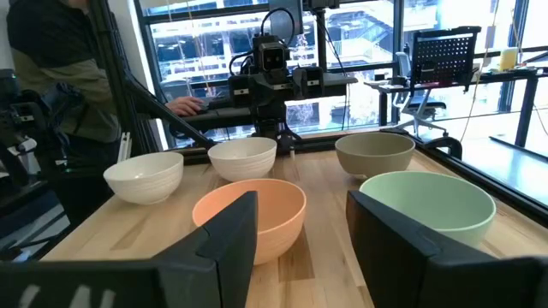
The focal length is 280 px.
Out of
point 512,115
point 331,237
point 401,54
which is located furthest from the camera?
point 512,115

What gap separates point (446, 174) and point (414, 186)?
20.7 centimetres

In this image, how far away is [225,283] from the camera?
2.52 inches

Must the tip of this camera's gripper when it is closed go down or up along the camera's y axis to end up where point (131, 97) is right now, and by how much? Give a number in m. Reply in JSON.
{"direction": "up", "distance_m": 0.162}

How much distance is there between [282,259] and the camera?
371mm

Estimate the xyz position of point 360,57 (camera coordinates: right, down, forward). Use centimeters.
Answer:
(105.1, -124.7, 358.0)

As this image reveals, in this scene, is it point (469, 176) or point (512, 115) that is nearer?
point (469, 176)

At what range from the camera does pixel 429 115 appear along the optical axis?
3434 millimetres

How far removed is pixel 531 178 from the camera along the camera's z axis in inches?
88.88

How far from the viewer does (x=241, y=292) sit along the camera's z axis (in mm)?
80

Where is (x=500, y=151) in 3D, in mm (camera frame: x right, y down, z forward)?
(2257, -28, 2820)

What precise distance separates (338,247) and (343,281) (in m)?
0.062

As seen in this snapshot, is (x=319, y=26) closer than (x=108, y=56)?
No

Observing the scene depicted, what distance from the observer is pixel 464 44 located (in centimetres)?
217.0

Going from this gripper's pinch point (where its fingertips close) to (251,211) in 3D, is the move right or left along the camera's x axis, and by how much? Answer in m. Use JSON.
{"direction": "left", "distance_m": 0.019}

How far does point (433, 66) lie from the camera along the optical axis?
224.6cm

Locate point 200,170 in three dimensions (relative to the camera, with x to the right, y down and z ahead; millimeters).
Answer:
(-199, 41, 709)

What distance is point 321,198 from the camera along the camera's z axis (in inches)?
20.50

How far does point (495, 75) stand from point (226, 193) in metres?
2.736

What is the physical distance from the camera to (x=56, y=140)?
0.747m

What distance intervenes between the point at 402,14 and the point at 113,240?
396.8cm

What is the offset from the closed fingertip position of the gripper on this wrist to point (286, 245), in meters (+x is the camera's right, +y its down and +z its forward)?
(-0.002, 0.090, 0.226)

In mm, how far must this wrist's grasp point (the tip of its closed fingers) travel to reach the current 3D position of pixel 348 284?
259

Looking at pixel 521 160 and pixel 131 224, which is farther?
pixel 521 160

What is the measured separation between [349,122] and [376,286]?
3.668 meters

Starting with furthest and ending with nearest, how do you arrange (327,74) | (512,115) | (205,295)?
(512,115)
(327,74)
(205,295)

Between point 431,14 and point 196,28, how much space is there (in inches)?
115.45
